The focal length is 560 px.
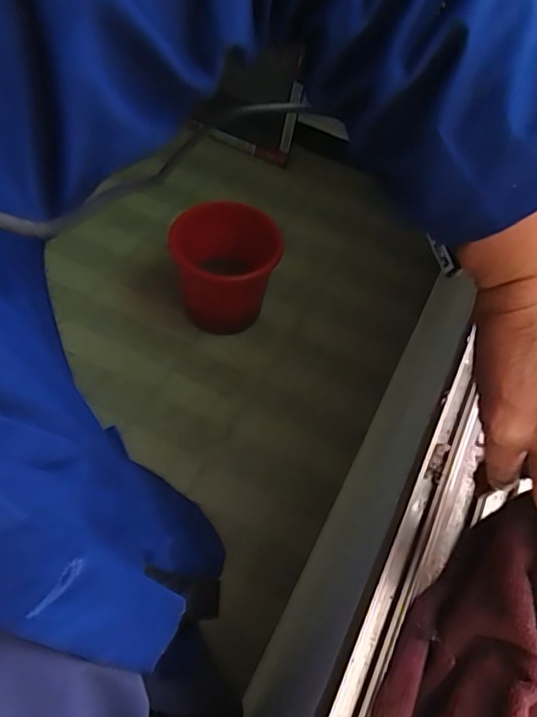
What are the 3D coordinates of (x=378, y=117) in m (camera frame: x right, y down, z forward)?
(0.047, -0.104, 0.240)

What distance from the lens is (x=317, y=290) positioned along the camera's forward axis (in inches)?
68.36

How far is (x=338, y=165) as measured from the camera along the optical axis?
209.6cm

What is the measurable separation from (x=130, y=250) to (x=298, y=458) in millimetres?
813

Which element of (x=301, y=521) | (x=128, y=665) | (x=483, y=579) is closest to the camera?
(x=128, y=665)

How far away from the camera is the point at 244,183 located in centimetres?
195.9

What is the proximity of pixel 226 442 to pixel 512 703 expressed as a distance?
1.250 meters

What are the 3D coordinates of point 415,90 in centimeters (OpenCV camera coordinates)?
(5.9, -10.7, 22.3)

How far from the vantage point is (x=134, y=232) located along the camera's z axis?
1.802 m

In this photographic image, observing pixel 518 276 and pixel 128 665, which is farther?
pixel 518 276

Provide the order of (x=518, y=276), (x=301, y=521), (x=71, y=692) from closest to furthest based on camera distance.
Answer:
(x=71, y=692) → (x=518, y=276) → (x=301, y=521)

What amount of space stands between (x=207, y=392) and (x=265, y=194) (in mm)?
751

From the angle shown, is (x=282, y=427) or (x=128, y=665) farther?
(x=282, y=427)

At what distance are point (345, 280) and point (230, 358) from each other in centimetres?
43.2

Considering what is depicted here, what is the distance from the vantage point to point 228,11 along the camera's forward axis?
0.199 m

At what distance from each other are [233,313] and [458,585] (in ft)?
4.673

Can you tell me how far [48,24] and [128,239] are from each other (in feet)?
5.415

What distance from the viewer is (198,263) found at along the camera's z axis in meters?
1.424

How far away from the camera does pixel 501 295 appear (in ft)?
0.864

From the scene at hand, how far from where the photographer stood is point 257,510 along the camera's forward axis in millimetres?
1415

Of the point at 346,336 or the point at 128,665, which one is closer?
the point at 128,665

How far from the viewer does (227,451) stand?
4.843 ft

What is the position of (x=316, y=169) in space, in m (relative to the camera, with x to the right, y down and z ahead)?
(0.187, -0.728, 2.160)
